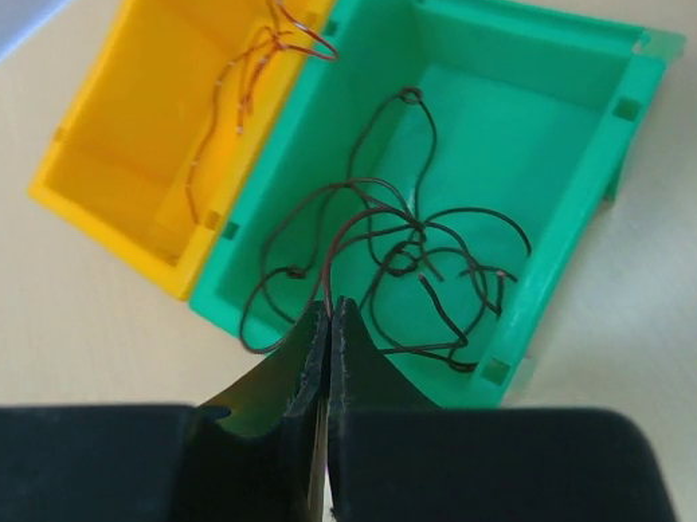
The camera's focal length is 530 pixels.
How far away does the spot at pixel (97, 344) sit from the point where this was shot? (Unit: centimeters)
32.7 cm

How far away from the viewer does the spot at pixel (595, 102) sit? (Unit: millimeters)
228 mm

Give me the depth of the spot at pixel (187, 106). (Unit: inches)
12.1 in

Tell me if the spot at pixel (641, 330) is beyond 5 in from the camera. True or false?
True

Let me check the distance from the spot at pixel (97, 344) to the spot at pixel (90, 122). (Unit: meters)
0.138 m

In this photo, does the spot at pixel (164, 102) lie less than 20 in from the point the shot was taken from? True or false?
True

